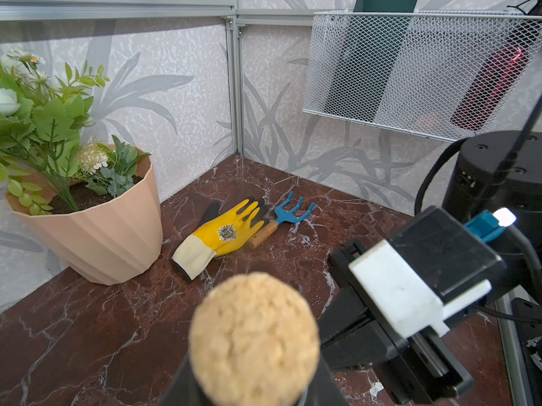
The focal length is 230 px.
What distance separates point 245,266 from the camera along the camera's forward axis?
456 mm

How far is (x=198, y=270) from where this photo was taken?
421mm

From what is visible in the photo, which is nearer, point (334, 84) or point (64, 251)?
point (64, 251)

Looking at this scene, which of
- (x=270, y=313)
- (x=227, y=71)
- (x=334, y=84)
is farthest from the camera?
(x=227, y=71)

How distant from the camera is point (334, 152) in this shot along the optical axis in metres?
0.699

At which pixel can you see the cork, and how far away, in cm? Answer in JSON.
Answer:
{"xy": [255, 337], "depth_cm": 6.4}

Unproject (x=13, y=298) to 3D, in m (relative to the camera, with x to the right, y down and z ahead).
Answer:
(-0.468, 0.163, 0.380)

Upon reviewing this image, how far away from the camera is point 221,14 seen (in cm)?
56.5

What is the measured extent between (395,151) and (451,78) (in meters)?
0.215

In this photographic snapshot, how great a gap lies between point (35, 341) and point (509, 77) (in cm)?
83.0

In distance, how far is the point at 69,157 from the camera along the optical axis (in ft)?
1.036

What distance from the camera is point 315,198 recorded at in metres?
0.633

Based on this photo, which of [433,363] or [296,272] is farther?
[296,272]

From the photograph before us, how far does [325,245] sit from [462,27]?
1.364ft

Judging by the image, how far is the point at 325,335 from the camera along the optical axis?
16.0 centimetres

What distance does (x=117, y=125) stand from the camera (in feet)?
1.507

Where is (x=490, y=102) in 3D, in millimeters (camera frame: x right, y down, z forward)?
(363, -157, 406)

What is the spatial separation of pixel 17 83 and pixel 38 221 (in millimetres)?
156
